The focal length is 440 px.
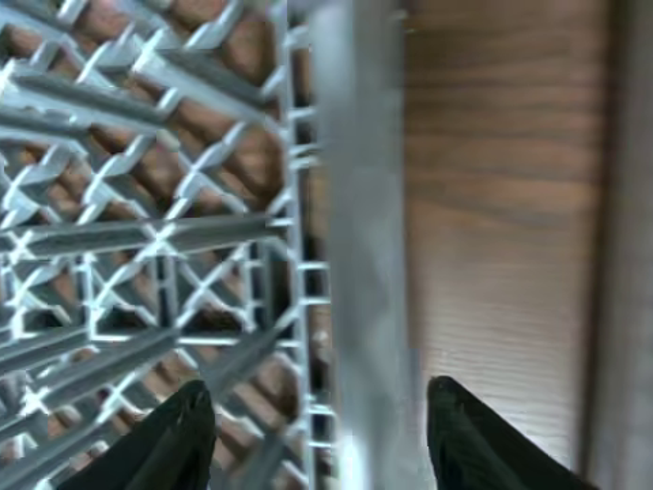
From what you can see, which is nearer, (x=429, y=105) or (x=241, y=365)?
(x=241, y=365)

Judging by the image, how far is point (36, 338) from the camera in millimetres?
219

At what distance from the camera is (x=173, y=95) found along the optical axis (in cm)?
20.3

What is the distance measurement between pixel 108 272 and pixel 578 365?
21.8 cm

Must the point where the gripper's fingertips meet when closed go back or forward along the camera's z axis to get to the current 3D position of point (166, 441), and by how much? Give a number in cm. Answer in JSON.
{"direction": "back", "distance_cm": 2.9}

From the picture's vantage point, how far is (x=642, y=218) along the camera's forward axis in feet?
0.573

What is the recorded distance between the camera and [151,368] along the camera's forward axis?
22.1 centimetres

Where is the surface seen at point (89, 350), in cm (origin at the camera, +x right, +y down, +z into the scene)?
(-12.2, 5.4, 22.2)

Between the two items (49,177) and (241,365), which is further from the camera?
(49,177)

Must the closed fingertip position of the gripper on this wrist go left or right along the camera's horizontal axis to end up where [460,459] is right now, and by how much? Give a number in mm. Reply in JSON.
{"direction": "right", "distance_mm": 27}

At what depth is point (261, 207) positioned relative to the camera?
200 millimetres

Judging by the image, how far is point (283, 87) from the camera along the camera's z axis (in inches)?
7.45

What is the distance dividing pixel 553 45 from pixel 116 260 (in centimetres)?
21.7

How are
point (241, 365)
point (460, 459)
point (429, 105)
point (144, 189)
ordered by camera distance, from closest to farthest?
1. point (460, 459)
2. point (241, 365)
3. point (429, 105)
4. point (144, 189)

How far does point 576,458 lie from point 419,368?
7.4 centimetres

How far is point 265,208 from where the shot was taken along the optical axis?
7.77 inches

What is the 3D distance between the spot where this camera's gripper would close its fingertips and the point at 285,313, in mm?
106

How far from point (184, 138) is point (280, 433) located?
147 mm

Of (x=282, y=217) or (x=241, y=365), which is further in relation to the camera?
(x=282, y=217)

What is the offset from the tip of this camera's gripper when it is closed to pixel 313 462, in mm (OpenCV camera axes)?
(-2, 66, 108)

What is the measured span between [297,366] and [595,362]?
12.5 cm

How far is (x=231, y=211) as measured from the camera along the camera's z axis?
20.4cm

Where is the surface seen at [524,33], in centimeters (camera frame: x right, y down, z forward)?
(8.0, -8.6, 18.1)

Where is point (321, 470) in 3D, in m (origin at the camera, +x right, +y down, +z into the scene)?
(-0.003, 0.105, 0.206)

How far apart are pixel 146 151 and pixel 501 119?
0.163 m

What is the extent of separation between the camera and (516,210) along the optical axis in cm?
18.7

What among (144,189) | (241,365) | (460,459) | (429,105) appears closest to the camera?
(460,459)
